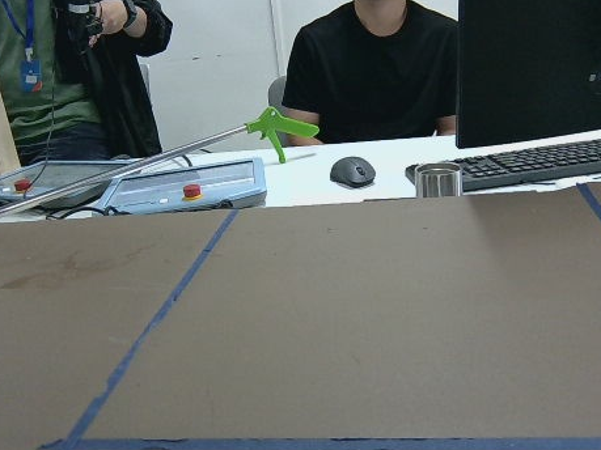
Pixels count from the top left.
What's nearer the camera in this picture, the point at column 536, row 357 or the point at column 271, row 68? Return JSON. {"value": "point at column 536, row 357"}
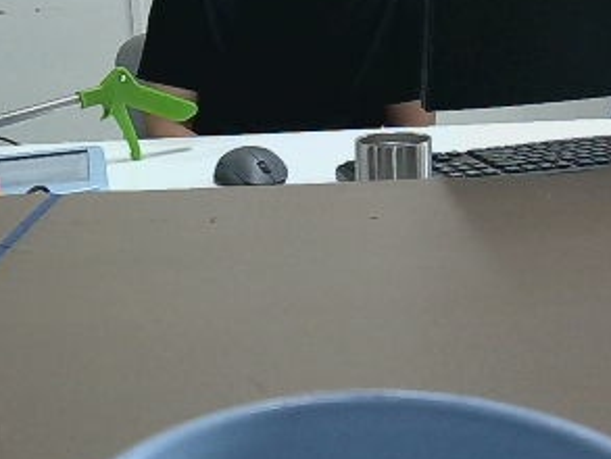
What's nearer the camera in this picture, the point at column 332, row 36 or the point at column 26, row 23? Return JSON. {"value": "point at column 332, row 36"}
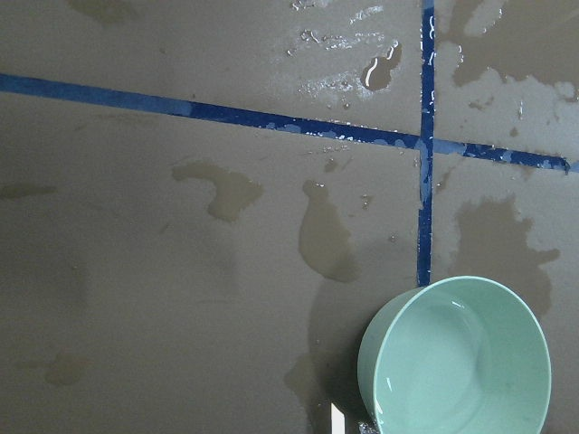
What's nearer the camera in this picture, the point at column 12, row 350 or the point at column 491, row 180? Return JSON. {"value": "point at column 12, row 350"}
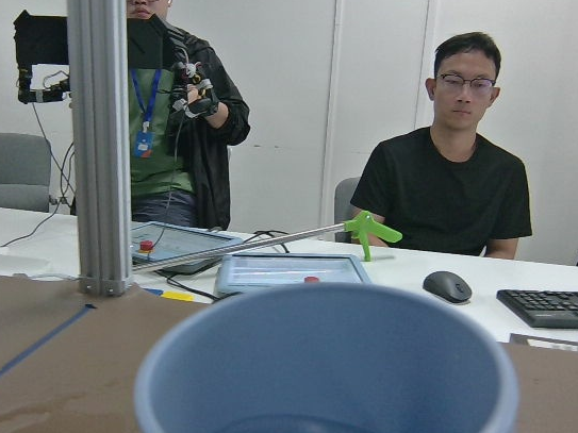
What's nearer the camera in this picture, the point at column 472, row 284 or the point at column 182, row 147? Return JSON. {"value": "point at column 472, row 284"}
